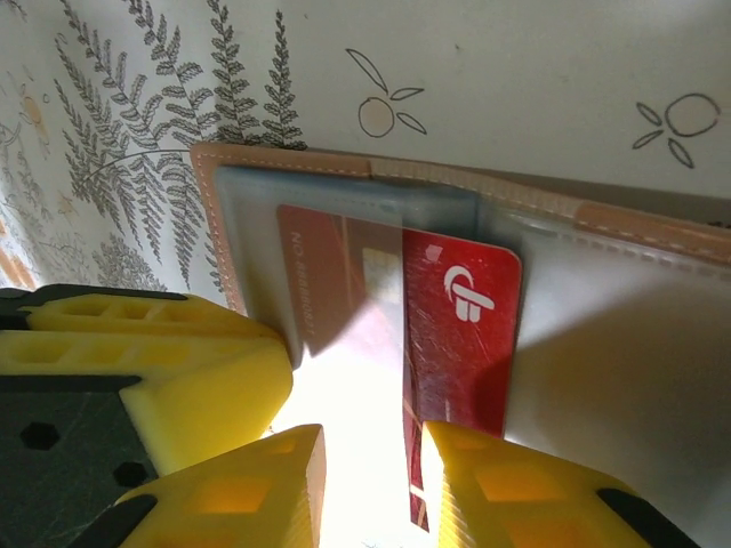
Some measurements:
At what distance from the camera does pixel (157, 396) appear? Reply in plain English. Pixel (157, 396) has a depth from the camera of 8.6 centimeters.
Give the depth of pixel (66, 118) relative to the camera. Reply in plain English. Pixel (66, 118) appears at a camera distance of 17.3 centimeters.
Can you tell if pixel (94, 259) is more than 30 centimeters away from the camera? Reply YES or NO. NO
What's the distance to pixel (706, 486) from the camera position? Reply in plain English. The camera is separated from pixel (706, 486) by 7.6 centimeters.
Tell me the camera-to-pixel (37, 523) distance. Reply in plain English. Measured from the camera, pixel (37, 523) is 8.6 centimeters away.
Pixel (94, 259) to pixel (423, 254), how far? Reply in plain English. The distance separating pixel (94, 259) and pixel (423, 254) is roughly 20.4 centimeters.
